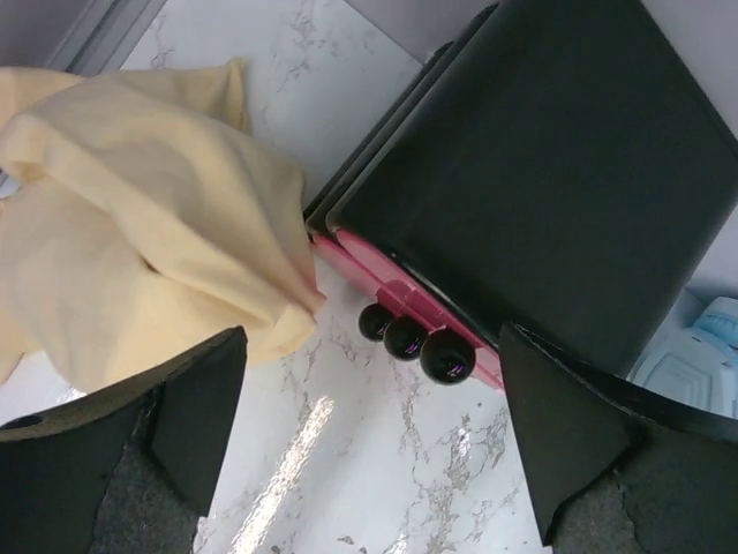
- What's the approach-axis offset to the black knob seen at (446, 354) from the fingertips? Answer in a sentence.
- In the pointing direction, the distance still to close between the jaws and the black knob seen at (446, 354) is 40 mm.
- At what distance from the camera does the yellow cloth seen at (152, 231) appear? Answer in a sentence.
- In camera coordinates, the yellow cloth seen at (152, 231) has a depth of 211 mm.
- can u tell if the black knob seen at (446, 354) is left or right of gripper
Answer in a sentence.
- Compared with the jaws, the black knob seen at (446, 354) is off to the right.
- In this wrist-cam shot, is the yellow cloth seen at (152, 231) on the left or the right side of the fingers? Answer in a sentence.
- From the hand's current position, the yellow cloth seen at (152, 231) is to the left.
